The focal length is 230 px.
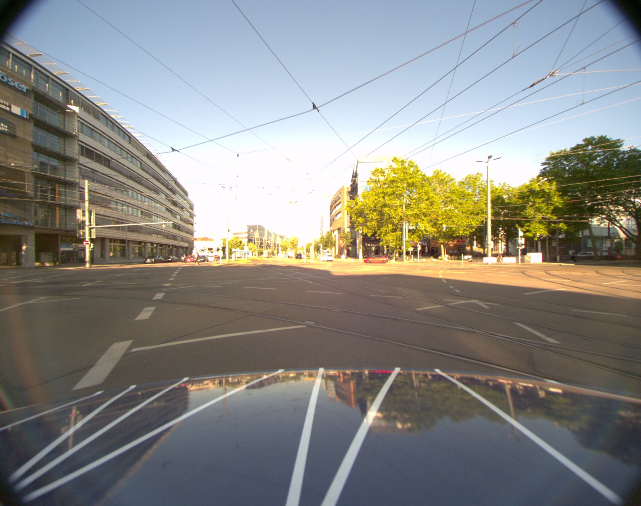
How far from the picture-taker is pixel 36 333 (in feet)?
15.8

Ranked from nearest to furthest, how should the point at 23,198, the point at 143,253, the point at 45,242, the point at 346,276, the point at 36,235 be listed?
the point at 346,276, the point at 23,198, the point at 36,235, the point at 45,242, the point at 143,253

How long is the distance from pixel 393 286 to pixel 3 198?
40.0 metres

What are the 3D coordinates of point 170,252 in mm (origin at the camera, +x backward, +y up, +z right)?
(-63875, 839, -43011)

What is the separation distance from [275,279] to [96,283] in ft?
32.7

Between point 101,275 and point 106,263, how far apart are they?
25496 mm

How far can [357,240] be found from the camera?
68582 millimetres

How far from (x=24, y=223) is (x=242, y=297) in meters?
34.7

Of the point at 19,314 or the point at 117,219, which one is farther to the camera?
the point at 117,219

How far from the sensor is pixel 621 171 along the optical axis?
31.9 m

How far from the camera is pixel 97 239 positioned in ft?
118

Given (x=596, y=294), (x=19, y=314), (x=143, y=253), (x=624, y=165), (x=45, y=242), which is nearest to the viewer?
(x=19, y=314)

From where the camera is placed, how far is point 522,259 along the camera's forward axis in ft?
106

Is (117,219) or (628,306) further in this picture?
(117,219)

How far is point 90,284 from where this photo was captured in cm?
1260

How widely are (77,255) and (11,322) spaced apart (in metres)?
39.3

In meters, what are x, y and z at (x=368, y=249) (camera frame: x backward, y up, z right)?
(-70.91, 1.91, 14.81)

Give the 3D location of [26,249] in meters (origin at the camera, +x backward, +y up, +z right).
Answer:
(-26.56, 0.71, -34.90)

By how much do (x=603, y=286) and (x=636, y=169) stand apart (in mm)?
46063

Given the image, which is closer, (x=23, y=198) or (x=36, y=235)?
(x=23, y=198)

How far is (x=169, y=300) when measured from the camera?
827 centimetres

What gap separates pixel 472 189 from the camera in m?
50.9

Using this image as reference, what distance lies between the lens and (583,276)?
595 inches
